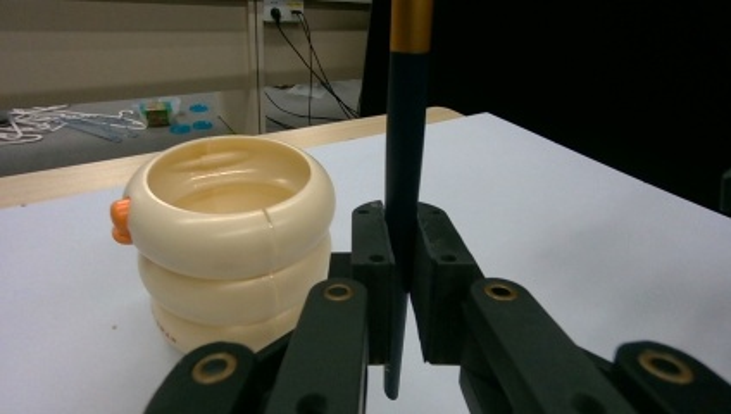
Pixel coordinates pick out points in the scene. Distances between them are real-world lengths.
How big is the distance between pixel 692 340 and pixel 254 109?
5.410ft

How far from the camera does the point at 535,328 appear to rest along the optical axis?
60 millimetres

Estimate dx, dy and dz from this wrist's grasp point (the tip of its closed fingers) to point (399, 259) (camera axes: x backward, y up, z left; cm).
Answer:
(1.5, -0.6, 0.1)

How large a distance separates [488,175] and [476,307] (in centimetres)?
39.3

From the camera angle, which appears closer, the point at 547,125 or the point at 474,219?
the point at 474,219

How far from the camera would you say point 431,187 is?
1.306 feet

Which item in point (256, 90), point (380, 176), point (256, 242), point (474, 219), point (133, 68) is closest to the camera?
point (256, 242)

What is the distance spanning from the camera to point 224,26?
4.547ft

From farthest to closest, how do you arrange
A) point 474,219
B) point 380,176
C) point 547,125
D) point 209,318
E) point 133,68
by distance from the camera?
point 133,68
point 547,125
point 380,176
point 474,219
point 209,318

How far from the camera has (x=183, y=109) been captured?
2.130 m

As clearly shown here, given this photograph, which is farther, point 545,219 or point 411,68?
point 545,219

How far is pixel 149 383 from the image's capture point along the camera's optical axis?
0.193m

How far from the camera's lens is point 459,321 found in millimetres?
82

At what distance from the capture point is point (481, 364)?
2.78 inches

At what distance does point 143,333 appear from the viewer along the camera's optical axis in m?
0.217

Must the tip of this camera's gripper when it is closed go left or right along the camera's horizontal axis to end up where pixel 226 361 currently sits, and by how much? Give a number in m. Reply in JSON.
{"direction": "left", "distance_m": 0.031}

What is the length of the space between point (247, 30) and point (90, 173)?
124.4cm

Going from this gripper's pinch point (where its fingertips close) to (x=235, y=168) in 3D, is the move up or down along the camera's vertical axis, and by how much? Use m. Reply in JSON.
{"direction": "up", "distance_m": 0.031}

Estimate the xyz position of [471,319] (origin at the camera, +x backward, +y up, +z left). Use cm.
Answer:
(-7.0, -2.1, -2.0)

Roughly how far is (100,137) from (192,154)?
6.379ft

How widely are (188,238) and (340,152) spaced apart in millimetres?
297

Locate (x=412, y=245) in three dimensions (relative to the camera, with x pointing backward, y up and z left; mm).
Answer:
(-97, -10, -12)

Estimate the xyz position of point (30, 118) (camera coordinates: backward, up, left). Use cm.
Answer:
(-181.3, 43.6, 163.7)

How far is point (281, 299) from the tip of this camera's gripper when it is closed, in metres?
0.096

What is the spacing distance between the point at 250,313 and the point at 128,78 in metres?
1.474

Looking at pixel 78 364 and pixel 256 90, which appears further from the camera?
pixel 256 90

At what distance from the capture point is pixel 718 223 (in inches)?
15.84
